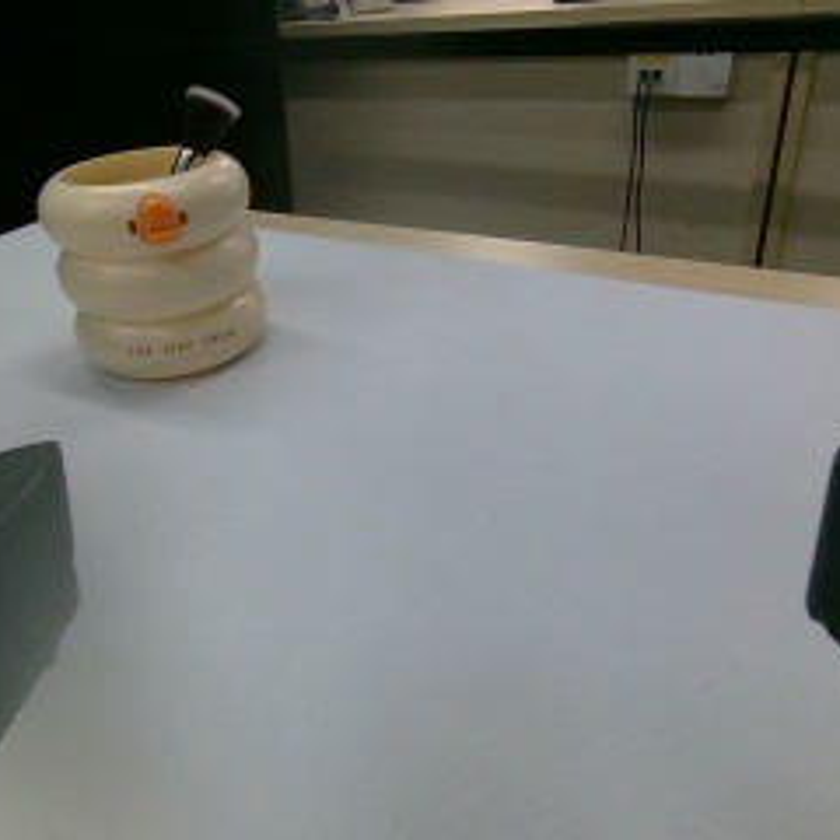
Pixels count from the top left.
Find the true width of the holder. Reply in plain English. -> About 99 millimeters across.
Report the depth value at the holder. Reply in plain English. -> It's about 351 millimeters away.
